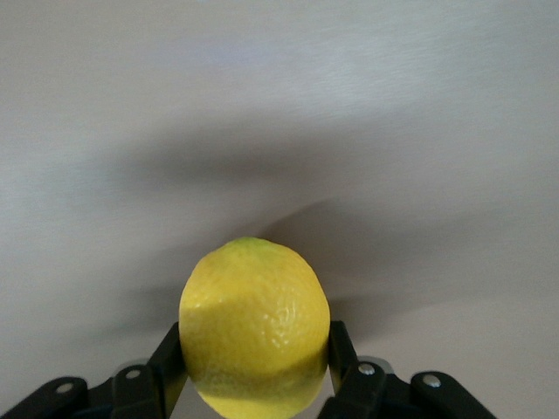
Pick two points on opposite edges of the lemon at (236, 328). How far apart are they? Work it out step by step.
True size ≈ 6.2 cm
Opposite edges: (179, 328), (328, 328)
Apparent size = 328 − 179 = 149 px
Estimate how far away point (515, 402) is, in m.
0.183
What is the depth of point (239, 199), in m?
0.162
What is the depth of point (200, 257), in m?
0.170
